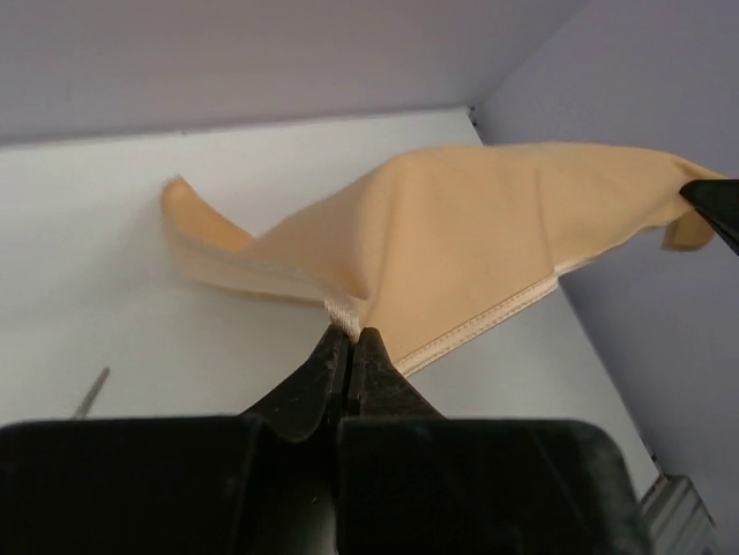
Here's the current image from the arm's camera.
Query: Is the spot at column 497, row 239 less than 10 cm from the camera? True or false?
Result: False
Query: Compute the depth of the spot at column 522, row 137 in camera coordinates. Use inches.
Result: It's about 31.9 in away.
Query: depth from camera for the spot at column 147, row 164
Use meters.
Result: Around 0.487 m.
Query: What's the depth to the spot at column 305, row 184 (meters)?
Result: About 0.583 m.
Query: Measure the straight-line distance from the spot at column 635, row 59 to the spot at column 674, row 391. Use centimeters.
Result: The distance is about 51.5 cm.
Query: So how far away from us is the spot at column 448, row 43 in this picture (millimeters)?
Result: The depth is 612 mm.
